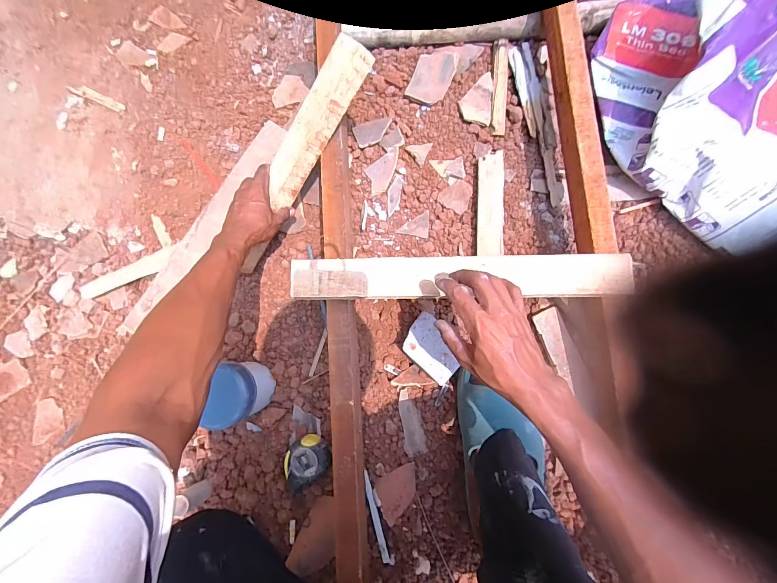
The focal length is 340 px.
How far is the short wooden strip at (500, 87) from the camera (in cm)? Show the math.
Opposite edges: (501, 39), (498, 136)
Real span ≈ 18.2 cm
Apparent span = √((501 - 498)² + (136 - 39)²) = 97 px
Depth = focal length × real span / apparent span = 340 × 18.2 / 97 = 63.8 cm
